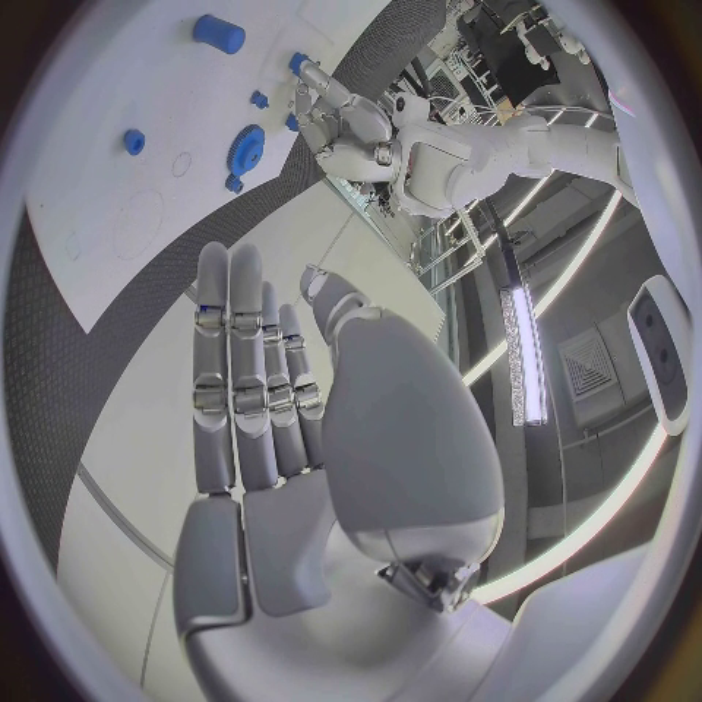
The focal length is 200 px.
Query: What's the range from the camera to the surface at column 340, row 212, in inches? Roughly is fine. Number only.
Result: 50
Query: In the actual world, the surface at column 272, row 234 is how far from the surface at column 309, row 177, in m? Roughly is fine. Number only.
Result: 0.68
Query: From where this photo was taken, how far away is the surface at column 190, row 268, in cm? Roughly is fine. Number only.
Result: 29
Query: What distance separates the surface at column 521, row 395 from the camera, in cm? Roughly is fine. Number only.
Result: 46
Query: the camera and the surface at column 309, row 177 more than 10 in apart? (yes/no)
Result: Yes.
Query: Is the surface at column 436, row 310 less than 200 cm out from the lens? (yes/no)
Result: Yes.
